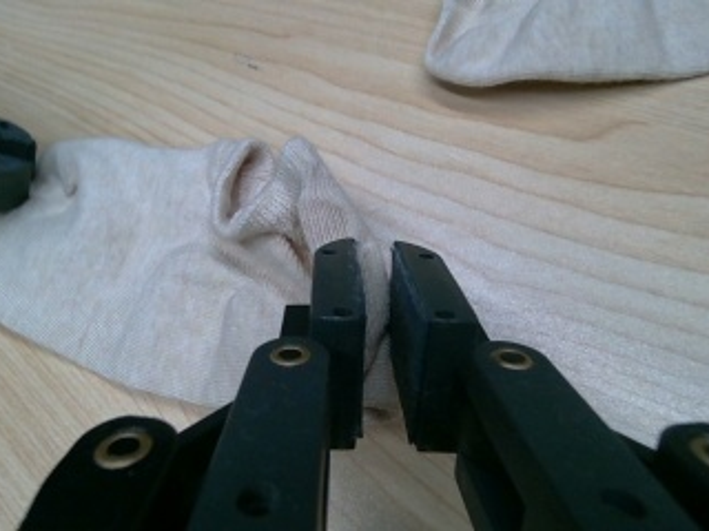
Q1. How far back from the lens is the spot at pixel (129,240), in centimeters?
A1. 15.5 centimeters.

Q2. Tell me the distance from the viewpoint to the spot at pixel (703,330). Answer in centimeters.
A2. 11.1 centimeters.

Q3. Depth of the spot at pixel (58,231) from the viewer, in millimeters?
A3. 162 millimeters.

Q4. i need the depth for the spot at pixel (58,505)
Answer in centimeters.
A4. 4.8 centimeters.

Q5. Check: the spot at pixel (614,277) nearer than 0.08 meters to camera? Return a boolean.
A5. False

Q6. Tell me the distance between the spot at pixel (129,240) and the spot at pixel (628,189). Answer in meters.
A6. 0.150 meters.

